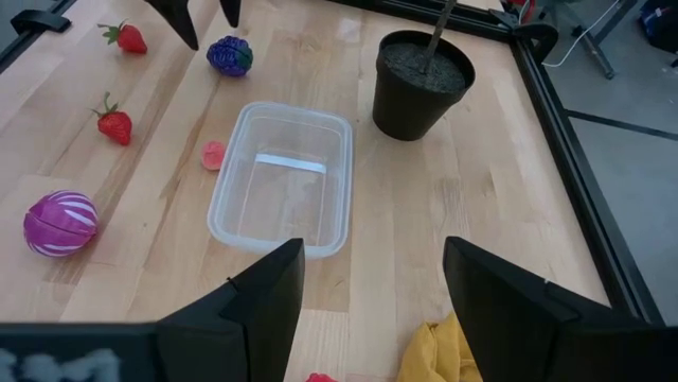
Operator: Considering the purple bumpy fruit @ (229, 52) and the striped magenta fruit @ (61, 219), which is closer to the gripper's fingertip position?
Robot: The striped magenta fruit.
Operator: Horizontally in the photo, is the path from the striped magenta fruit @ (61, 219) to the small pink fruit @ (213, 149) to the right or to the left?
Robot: Right.
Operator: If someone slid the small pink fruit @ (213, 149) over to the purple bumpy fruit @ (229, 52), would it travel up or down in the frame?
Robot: Up.
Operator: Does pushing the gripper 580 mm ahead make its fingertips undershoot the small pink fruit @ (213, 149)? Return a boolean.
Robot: False
